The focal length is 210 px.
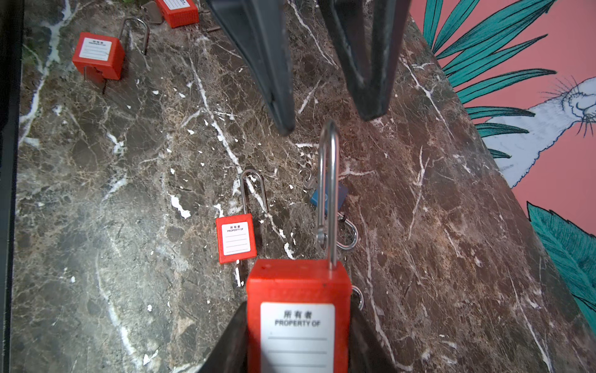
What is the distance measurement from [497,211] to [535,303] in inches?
5.57

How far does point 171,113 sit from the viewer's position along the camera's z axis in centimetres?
27.3

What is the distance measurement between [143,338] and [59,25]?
37.3 centimetres

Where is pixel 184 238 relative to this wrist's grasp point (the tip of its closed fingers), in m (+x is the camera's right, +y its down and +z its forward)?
(-0.121, -0.002, 0.136)

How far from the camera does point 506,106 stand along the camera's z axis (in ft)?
1.382

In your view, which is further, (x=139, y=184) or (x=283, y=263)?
(x=139, y=184)

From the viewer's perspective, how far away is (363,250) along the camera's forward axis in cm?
28.2

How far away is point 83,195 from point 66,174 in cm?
2.8

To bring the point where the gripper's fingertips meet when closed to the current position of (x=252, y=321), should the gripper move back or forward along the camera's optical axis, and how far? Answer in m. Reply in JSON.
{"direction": "back", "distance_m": 0.018}

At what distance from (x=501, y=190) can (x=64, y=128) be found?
672mm

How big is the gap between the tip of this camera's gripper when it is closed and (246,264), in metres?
0.156

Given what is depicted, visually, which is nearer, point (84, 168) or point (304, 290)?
point (304, 290)

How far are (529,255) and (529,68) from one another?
31.5 cm

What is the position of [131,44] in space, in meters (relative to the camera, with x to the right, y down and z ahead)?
(-0.226, -0.190, 0.289)

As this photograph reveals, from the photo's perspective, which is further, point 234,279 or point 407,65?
point 407,65

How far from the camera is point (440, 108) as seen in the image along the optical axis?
43.0 cm

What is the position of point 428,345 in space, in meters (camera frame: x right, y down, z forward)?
(0.169, 0.182, 0.265)

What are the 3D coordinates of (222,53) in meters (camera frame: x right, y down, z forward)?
(-0.114, -0.200, 0.325)

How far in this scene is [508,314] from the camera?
0.312 meters

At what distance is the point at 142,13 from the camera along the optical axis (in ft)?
1.014

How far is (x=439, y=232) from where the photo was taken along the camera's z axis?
32.7cm

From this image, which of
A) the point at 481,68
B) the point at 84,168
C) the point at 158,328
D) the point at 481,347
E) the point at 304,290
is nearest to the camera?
the point at 304,290

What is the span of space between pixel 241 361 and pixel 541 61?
60.5cm

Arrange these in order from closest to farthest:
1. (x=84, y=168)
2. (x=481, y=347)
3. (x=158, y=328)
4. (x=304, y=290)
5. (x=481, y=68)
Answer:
(x=304, y=290) < (x=158, y=328) < (x=84, y=168) < (x=481, y=347) < (x=481, y=68)

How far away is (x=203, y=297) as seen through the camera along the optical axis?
0.713 ft

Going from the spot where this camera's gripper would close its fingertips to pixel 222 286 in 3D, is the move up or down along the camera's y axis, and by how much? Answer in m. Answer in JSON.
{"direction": "down", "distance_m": 0.044}

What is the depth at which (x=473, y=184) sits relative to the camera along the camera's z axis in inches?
15.10
